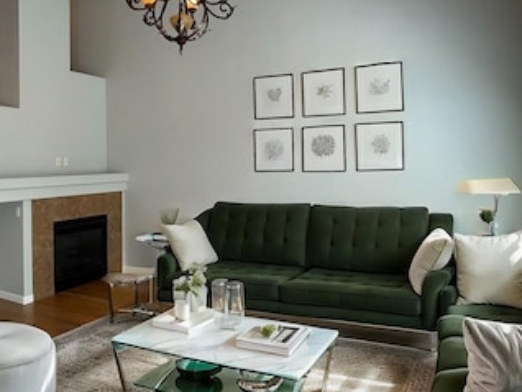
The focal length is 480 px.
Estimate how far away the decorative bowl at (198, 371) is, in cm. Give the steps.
Endpoints: (175, 363), (222, 369)
True size ≈ 27.6 cm
Size in pixels = √((222 − 175)² + (369 − 363)²) = 47 px
Distance from the camera = focal length × true size ÷ size in pixels = 480 × 27.6 ÷ 47 = 281.9 cm
